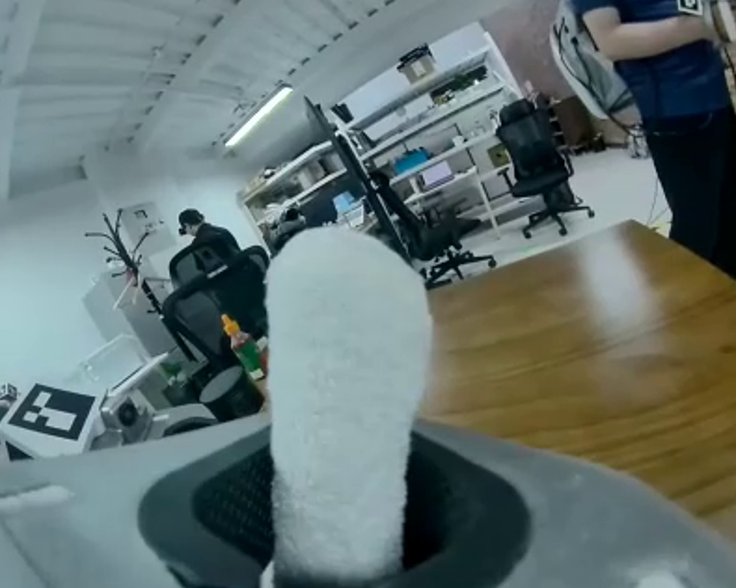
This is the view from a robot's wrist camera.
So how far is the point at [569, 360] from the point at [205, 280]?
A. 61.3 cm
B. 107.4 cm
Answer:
B. 107.4 cm
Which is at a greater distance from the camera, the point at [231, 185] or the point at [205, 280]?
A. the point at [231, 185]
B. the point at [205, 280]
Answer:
A. the point at [231, 185]
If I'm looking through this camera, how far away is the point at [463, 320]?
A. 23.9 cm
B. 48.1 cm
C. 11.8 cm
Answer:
B. 48.1 cm
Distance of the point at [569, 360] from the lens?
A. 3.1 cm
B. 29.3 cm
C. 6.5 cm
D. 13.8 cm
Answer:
B. 29.3 cm
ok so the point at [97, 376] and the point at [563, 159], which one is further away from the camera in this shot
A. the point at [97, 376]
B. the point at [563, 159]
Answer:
B. the point at [563, 159]
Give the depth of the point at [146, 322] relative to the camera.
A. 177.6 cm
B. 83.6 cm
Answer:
A. 177.6 cm
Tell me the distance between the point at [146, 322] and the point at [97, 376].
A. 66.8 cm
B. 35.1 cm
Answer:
A. 66.8 cm
